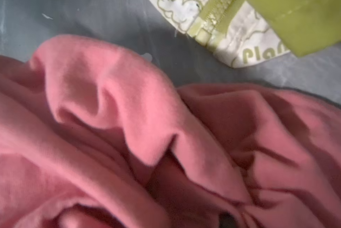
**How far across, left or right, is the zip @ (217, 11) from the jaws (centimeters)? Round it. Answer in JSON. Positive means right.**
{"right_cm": 2}

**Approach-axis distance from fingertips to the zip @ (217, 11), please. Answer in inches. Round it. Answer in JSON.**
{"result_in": 3}

